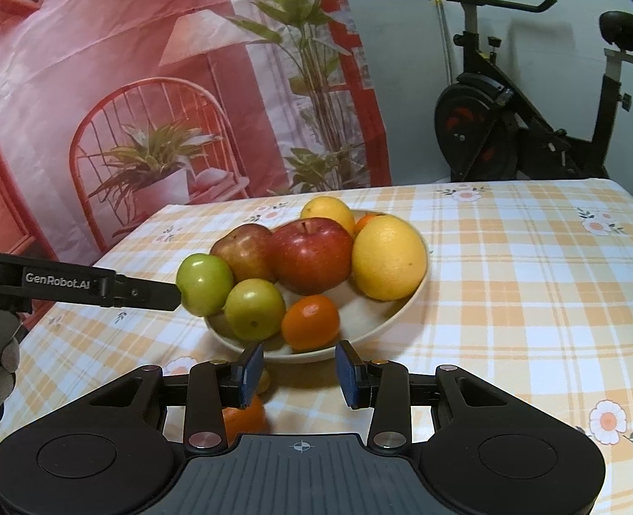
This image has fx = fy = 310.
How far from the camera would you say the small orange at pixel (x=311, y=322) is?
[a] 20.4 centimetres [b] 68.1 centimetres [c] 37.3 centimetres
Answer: a
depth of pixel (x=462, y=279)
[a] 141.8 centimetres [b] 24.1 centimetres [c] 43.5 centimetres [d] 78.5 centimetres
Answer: b
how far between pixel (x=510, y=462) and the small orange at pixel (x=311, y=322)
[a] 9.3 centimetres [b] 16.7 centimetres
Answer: b
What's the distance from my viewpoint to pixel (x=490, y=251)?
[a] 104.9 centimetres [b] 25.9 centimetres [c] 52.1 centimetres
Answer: b
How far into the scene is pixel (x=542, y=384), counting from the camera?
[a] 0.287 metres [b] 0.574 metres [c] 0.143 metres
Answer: c
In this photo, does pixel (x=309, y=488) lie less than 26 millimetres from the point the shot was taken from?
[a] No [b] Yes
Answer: a
